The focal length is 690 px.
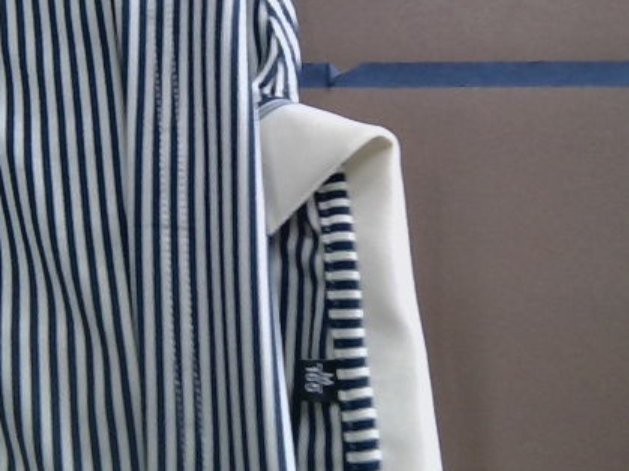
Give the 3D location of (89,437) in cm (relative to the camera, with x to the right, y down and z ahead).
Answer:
(-7.7, 6.9, 23.0)

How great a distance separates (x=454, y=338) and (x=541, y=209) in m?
0.06

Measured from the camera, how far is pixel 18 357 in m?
0.23

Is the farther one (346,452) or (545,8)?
(545,8)

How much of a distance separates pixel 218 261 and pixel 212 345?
1.09 inches

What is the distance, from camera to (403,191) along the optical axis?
0.845ft

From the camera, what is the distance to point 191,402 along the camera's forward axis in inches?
8.76

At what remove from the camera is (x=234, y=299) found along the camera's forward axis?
225 mm

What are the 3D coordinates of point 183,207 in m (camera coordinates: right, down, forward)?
(-0.044, -0.009, 0.232)

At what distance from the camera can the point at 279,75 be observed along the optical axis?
252mm

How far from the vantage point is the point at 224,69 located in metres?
0.24

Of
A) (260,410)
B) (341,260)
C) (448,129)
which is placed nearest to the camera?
(260,410)

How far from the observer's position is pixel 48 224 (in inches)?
9.38

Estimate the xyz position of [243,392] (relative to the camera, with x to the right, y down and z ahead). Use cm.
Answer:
(-2.3, 5.0, 21.9)

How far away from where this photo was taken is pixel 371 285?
0.786ft

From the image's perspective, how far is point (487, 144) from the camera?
262 mm

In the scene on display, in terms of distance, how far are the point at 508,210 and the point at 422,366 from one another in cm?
6.6

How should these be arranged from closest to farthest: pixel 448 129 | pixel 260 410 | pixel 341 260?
pixel 260 410, pixel 341 260, pixel 448 129

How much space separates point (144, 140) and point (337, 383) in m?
0.11

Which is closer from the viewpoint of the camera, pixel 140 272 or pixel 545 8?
pixel 140 272

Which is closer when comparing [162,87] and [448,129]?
[162,87]

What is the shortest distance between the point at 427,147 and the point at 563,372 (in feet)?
0.31
